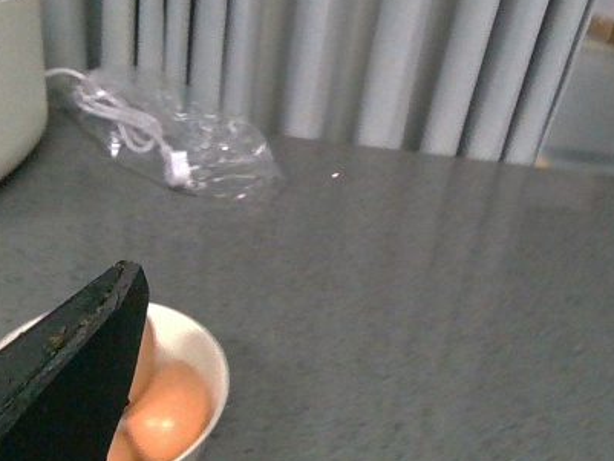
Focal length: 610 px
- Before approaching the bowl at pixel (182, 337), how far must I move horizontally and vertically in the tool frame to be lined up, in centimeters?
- 9.3cm to the left, then 19.3cm down
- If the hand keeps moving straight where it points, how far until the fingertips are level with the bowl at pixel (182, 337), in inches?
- ~6.5in
